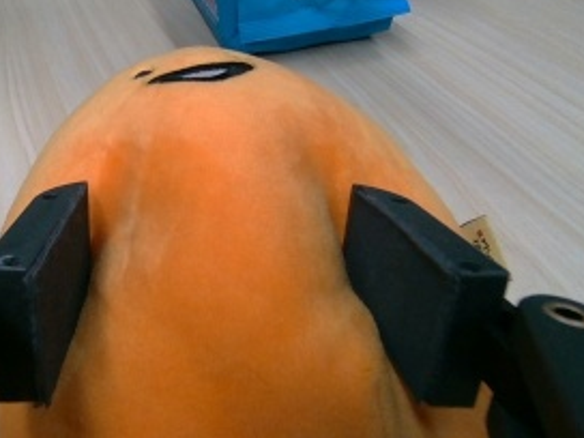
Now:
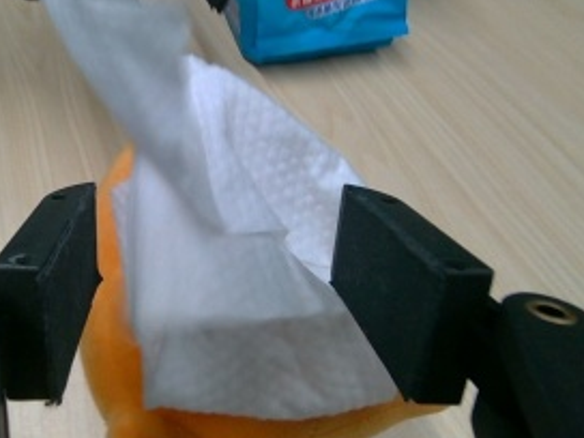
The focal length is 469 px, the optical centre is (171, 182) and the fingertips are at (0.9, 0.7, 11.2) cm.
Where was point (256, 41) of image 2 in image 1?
[238, 25]
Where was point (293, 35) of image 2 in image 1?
[279, 17]
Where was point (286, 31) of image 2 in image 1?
[272, 12]
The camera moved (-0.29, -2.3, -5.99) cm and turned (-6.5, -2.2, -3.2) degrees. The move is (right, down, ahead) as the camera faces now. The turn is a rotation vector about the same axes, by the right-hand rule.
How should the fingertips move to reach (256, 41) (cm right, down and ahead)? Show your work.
Match in image 1: (238, 25)
Lens distortion: small
With the camera's turn undone = (238, 25) rotated by (6.5, 2.2, 3.2) degrees = (271, -33)
Parallax in y = -33 - 41 = -74 px
Pixels from centre = -33 - 182 = -215 px
Depth = (focal length * move down - pixels from centre * move ahead) / parallax = (469 * (-2.3) - (-215) * (-5.99)) / (-74) = (-1078.7 - 1287.85) / (-74) = -2366.55 / (-74) = 32.0 cm
Right of the camera = (x - centre x) * depth / focal length = (256 - 171) * 32.0 / 469 = 5.8 cm
Down from the camera = (y - centre y) * depth / focal length = (41 - 182) * 32.0 / 469 = -9.6 cm
Offset = (right, down, depth) - fingertips = (5.8, -9.6, 32.0) - (0.9, 0.7, 11.2) = (4.9, -10.3, 20.8) cm
Between the fingers? no
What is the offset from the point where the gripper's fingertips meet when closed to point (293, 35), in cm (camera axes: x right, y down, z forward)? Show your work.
Match in image 1: (279, 17)
Lens distortion: small
With the camera's turn undone = (279, 17) rotated by (6.5, 2.2, 3.2) degrees = (315, -40)
Parallax in y = -40 - 35 = -75 px
Pixels from centre = -40 - 182 = -222 px
Depth = (focal length * move down - pixels from centre * move ahead) / parallax = (469 * (-2.3) - (-222) * (-5.99)) / (-75) = (-1078.7 - 1329.78) / (-75) = -2408.48 / (-75) = 32.1 cm
Right of the camera = (x - centre x) * depth / focal length = (293 - 171) * 32.1 / 469 = 8.4 cm
Down from the camera = (y - centre y) * depth / focal length = (35 - 182) * 32.1 / 469 = -10.1 cm
Offset = (right, down, depth) - fingertips = (8.4, -10.1, 32.1) - (0.9, 0.7, 11.2) = (7.5, -10.8, 20.9) cm
Between the fingers? no
